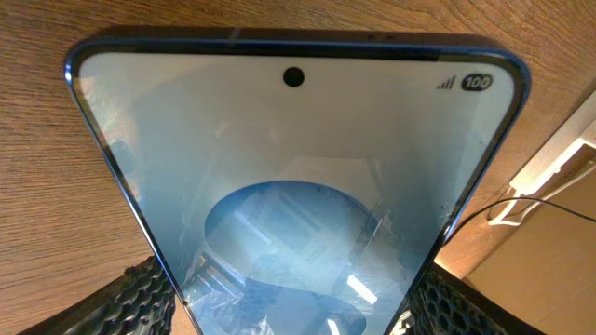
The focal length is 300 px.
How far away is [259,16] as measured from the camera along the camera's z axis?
0.121 metres

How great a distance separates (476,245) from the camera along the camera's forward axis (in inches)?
25.15

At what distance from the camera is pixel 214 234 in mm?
76

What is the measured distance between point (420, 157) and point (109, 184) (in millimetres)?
133

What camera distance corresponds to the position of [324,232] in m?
0.076

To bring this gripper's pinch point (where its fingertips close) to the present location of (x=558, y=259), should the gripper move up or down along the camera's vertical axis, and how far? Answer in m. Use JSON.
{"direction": "down", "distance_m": 0.180}

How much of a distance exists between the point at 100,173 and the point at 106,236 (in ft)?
0.137

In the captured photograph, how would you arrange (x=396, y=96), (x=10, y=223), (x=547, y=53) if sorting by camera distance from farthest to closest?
(x=547, y=53)
(x=10, y=223)
(x=396, y=96)

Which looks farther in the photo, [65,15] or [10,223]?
[10,223]

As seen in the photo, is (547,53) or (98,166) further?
(547,53)

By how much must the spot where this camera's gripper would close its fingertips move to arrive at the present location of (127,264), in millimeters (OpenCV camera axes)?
(-98, 22, 77)

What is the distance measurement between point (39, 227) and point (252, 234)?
0.117m

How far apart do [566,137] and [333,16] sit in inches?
17.19

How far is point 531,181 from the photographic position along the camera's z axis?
441 millimetres

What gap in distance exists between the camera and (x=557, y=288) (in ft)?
2.315

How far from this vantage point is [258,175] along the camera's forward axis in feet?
0.218

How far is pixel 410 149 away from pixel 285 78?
2.9 centimetres

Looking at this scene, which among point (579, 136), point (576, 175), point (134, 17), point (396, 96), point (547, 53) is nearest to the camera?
point (396, 96)

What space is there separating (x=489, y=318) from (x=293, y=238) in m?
0.044

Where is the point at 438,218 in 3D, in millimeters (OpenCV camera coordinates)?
(32, 12, 71)

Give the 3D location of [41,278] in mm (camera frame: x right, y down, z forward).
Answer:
(-129, 55, 150)

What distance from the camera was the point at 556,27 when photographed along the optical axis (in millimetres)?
237

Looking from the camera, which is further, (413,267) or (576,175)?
(576,175)

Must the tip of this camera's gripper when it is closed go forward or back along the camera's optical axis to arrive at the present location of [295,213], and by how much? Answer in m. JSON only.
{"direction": "back", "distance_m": 0.023}

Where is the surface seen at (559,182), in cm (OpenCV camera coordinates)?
(56.8, 3.2, 65.4)

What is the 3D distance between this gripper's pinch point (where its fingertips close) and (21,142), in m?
0.109

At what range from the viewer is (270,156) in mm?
64
